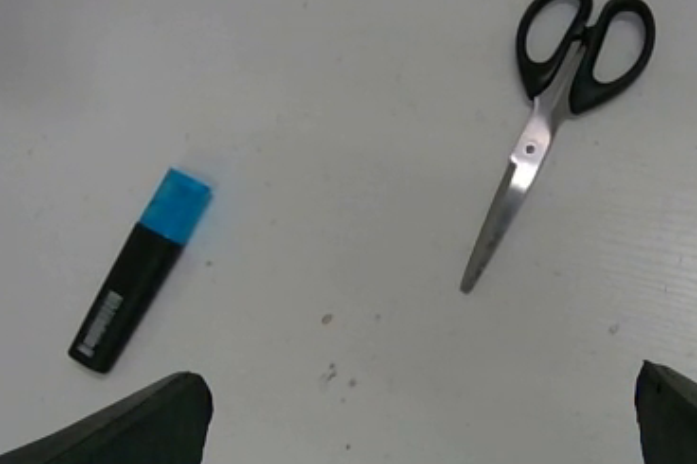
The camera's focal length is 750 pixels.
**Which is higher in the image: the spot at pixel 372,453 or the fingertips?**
the fingertips

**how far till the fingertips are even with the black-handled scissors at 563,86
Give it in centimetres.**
about 21.4 cm

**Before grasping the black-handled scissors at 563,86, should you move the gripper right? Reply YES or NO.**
YES

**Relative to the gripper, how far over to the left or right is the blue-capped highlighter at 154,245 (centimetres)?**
13.5 cm to the left

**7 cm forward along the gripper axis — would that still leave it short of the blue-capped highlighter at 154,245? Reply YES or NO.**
YES

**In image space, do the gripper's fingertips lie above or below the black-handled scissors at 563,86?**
below

